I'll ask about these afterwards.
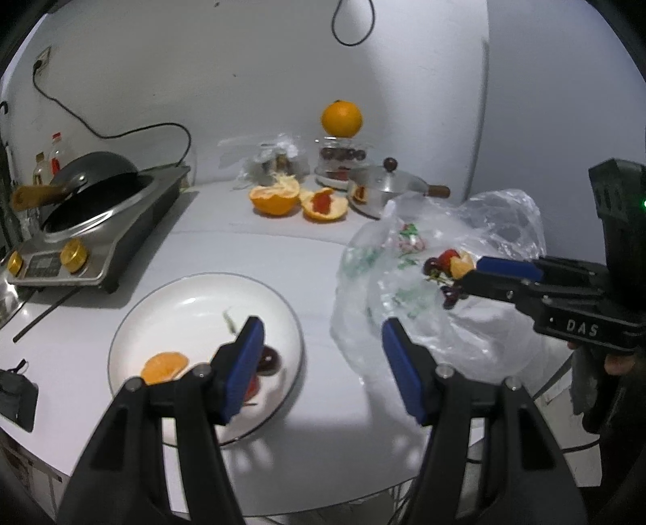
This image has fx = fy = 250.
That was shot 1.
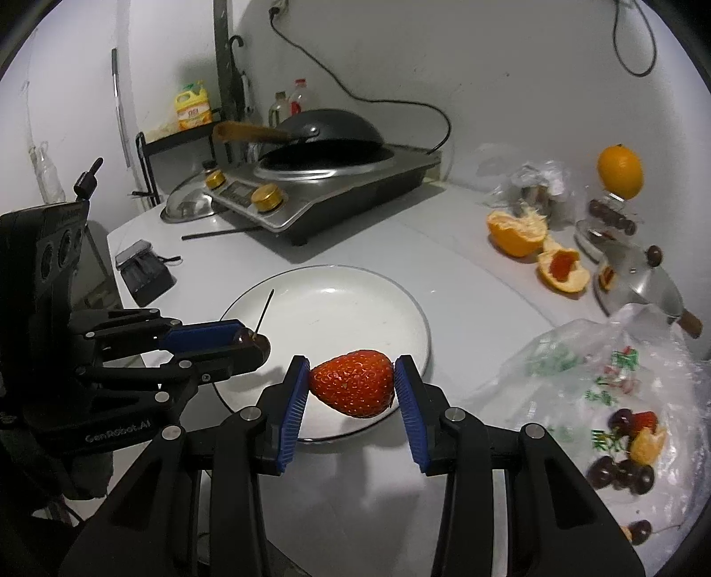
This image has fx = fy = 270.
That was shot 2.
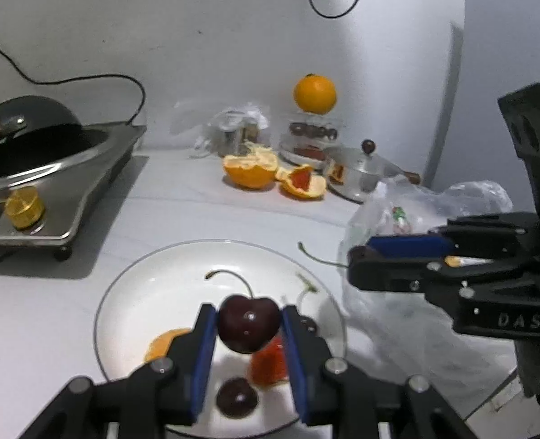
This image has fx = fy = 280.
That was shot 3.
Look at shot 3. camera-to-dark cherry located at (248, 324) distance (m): 0.104
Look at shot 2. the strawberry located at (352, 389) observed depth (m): 0.113
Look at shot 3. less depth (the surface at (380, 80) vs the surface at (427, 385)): surface at (427, 385)
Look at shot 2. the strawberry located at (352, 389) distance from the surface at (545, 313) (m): 0.272
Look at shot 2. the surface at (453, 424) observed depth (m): 0.072
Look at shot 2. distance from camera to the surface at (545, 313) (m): 0.262
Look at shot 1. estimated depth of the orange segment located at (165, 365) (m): 0.167
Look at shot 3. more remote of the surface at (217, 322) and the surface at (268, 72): surface at (268, 72)
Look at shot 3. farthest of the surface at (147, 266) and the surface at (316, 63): surface at (316, 63)
